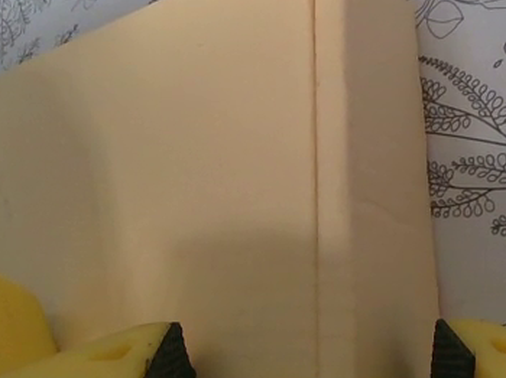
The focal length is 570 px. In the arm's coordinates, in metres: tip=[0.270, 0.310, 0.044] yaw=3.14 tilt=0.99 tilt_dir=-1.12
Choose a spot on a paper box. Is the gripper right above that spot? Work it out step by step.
Paper box: at (126, 178)
Where the gripper would land: (310, 348)
Error right in the picture: about -0.036 m
Error up in the picture: about 0.033 m
Picture right, in the arm's axes = (cos(yaw), sin(yaw)) = (cos(3.14), sin(3.14)) = (-1.000, 0.002)
Picture up, in the arm's axes = (-sin(yaw), cos(yaw)) = (-0.002, -1.000)
Move = error right * picture right + error up * picture up = -0.036 * (-1.000, 0.002) + 0.033 * (-0.002, -1.000) = (0.036, -0.033) m
Target = tip + move = (0.270, 0.310) + (0.036, -0.033) = (0.306, 0.277) m
Distance to move = sqrt(0.036^2 + (-0.033)^2) = 0.049 m
Lined up (within 0.02 m)? 0.049 >= 0.02, so no
